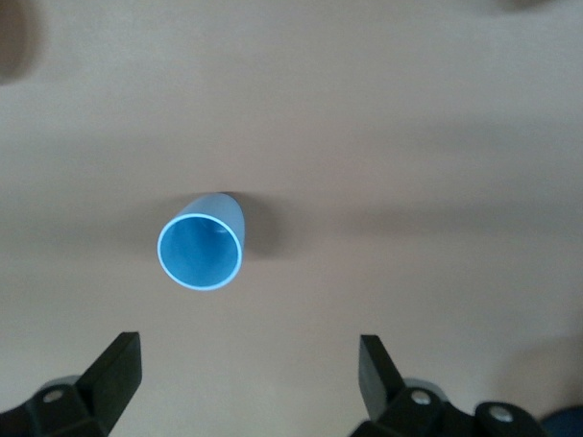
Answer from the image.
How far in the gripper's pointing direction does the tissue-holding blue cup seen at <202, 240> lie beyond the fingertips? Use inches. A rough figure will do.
approx. 10 inches

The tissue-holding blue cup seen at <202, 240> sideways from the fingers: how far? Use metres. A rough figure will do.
0.07 metres to the left

